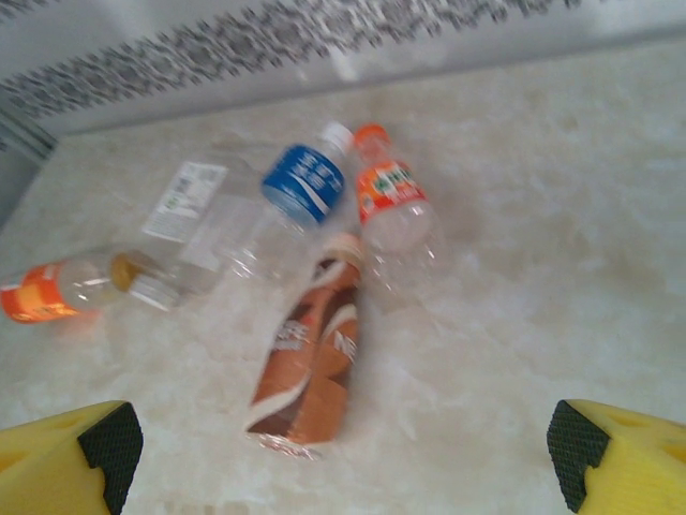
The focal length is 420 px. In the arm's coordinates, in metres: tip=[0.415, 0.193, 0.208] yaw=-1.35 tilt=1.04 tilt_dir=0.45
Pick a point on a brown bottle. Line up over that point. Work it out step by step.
Brown bottle: pixel (309, 359)
Going straight down, the gripper lands at: (468, 481)
Error right in the picture ≈ -0.080 m
Error up in the picture ≈ 0.068 m
Picture right, in the arm's axes = (cos(yaw), sin(yaw)) = (cos(-1.35), sin(-1.35)) = (0.219, -0.976)
Picture up, in the arm's axes = (-sin(yaw), cos(yaw)) = (0.976, 0.219)
Move = error right × picture right + error up × picture up = -0.080 × (0.219, -0.976) + 0.068 × (0.976, 0.219) = (0.049, 0.093) m
New position = tip + move = (0.415, 0.193) + (0.049, 0.093) = (0.464, 0.286) m
Length of the move = √(0.049² + 0.093²) = 0.105 m
Lined up before the move (within 0.02 m)? 0.105 ≥ 0.02, so no
